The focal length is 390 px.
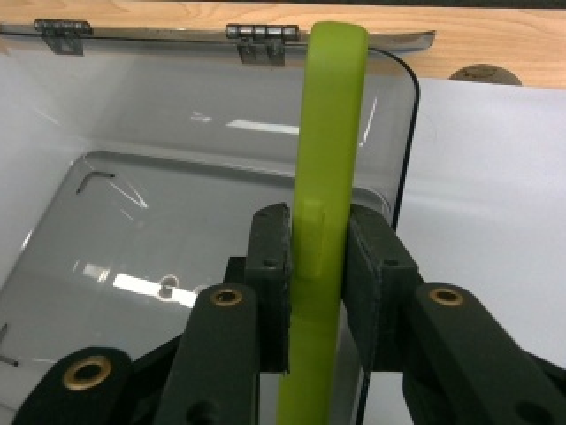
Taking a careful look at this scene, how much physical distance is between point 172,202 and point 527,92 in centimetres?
22.9

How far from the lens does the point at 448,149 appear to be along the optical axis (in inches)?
8.87

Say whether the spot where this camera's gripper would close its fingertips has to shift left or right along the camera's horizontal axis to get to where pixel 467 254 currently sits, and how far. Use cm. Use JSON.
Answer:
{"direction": "right", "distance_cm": 8.6}

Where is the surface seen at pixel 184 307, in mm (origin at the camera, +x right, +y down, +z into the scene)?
(-54, 52, 211)

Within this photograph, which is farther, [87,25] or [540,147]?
[540,147]

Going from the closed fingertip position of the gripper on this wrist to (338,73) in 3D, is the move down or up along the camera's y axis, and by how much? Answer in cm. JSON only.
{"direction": "up", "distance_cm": 3.4}

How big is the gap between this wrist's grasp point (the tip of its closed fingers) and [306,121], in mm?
43

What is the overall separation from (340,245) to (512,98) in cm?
20.4

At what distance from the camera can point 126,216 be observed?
246 mm

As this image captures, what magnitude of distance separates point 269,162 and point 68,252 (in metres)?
0.14

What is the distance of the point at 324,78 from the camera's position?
77 mm

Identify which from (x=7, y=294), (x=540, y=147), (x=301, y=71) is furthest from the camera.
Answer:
(x=7, y=294)

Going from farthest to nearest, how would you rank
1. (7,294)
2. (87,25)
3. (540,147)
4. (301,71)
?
(7,294)
(540,147)
(87,25)
(301,71)

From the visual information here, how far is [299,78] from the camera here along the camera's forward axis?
16.4 cm

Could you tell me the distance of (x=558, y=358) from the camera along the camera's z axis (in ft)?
0.55

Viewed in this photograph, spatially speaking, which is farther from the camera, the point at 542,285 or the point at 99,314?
the point at 99,314

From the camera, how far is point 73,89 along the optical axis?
221 mm

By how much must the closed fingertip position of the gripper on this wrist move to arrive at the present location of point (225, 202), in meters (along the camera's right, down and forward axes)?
(-0.044, -0.012, 0.124)

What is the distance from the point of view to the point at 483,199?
208 mm

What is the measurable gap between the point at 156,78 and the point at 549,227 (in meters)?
0.21

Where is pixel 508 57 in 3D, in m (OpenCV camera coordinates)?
(0.161, -0.110, 0.272)

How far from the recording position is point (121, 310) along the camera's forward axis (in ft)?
0.71

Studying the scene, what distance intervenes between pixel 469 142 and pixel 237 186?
141mm

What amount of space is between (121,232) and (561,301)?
24.2 centimetres

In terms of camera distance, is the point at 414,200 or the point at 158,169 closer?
the point at 414,200

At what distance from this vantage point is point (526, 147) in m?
0.22

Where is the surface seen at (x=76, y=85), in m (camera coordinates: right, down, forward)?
(-0.116, -0.072, 0.216)
